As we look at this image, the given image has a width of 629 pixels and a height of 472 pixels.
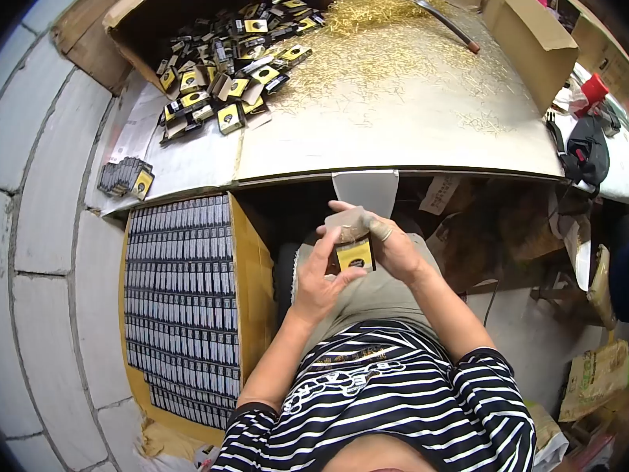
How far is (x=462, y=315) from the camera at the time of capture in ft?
0.995

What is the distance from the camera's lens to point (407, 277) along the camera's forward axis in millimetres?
323

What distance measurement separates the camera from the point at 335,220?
310 mm

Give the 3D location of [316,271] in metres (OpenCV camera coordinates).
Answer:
(0.002, 0.044, 0.297)

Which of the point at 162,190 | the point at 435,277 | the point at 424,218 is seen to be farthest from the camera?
the point at 424,218

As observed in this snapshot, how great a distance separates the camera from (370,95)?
426mm

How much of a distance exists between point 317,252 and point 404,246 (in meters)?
0.113

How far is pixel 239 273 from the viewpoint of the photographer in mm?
454

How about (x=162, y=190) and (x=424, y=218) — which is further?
(x=424, y=218)

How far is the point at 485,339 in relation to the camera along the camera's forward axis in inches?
11.33

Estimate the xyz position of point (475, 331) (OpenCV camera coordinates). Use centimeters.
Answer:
(25.1, 14.7, 29.3)

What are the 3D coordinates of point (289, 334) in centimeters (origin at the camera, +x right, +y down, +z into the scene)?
(-3.8, 14.7, 34.0)

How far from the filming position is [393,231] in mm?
301

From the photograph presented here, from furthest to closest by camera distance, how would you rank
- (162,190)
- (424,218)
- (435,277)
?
(424,218) → (162,190) → (435,277)

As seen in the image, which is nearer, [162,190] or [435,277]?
[435,277]

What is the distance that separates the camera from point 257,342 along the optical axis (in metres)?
0.474

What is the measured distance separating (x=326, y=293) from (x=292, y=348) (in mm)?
109

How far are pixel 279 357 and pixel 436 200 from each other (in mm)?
727

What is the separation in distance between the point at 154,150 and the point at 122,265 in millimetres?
327

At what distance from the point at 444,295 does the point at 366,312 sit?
204 millimetres

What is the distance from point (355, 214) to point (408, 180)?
0.701m

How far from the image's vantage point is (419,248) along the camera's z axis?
1.779ft
